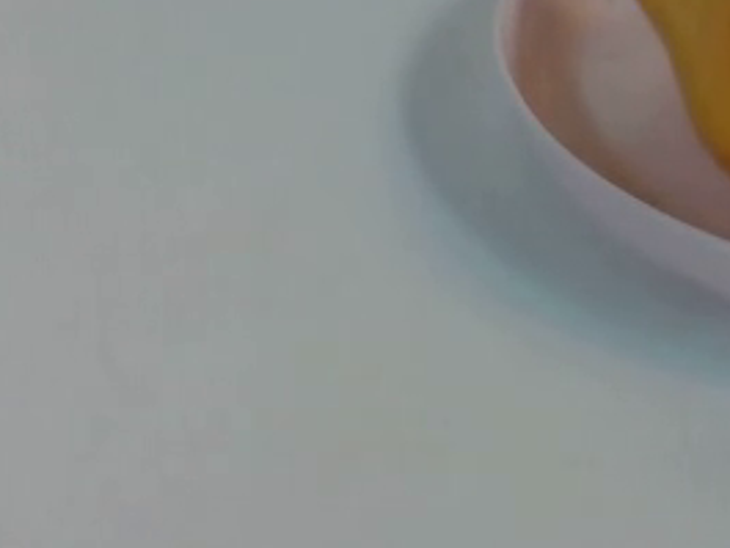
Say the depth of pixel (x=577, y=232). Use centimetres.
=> Roughly 36.3 cm
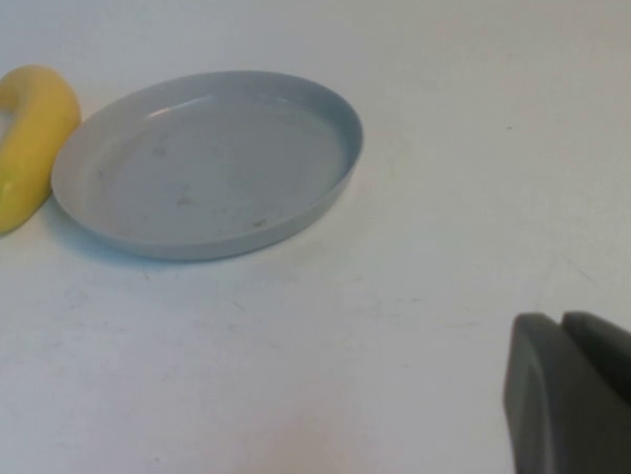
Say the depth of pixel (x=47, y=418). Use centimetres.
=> Roughly 28.4 cm
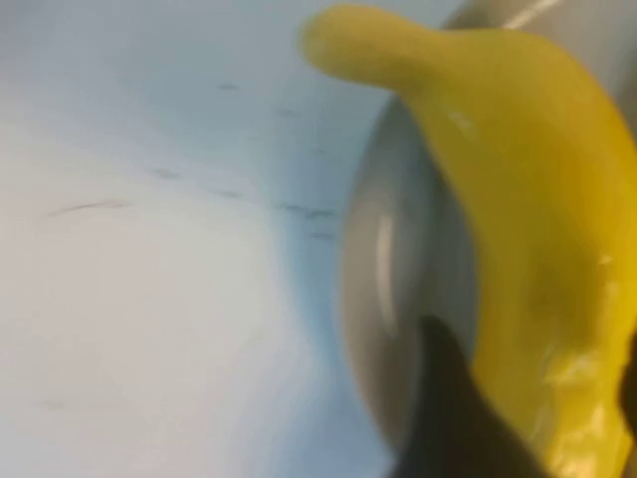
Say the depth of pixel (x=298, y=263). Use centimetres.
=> Roughly 19.0 cm
